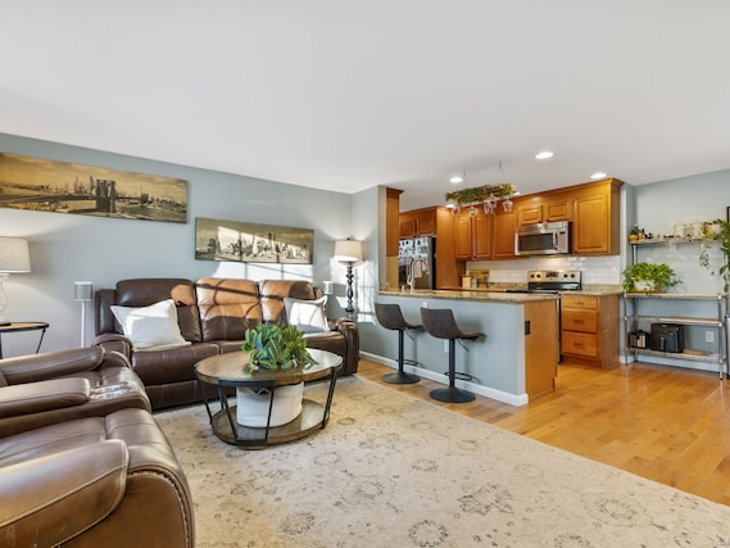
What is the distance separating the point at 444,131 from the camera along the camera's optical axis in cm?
321

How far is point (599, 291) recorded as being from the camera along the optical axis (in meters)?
4.84

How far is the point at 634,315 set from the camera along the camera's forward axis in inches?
195

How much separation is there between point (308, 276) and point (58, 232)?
263 cm

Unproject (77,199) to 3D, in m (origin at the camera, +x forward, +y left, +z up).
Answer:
(3.72, 2.74, 0.71)

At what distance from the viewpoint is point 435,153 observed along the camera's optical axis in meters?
3.76

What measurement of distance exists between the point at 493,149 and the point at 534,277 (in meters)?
2.76

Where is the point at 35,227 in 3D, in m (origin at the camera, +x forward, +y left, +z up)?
(3.56, 2.99, 0.42)

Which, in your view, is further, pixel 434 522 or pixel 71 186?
pixel 71 186

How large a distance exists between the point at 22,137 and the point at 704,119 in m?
5.78

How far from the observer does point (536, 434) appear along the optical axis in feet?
8.66

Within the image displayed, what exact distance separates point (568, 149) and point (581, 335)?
2.34 m

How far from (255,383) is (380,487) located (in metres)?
0.92

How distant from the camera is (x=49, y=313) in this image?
360 cm

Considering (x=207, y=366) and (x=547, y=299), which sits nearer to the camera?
(x=207, y=366)

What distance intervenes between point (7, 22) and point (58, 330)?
267cm

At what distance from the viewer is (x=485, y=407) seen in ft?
10.5

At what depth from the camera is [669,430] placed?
2.67 metres

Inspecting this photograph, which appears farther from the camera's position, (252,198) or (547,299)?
(252,198)

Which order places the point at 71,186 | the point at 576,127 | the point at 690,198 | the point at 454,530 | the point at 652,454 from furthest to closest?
the point at 690,198, the point at 71,186, the point at 576,127, the point at 652,454, the point at 454,530

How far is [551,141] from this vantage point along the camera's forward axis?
3392 millimetres

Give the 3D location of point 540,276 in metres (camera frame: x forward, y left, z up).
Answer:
(5.60, -2.64, -0.04)

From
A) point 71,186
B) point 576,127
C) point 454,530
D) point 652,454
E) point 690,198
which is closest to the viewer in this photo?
point 454,530
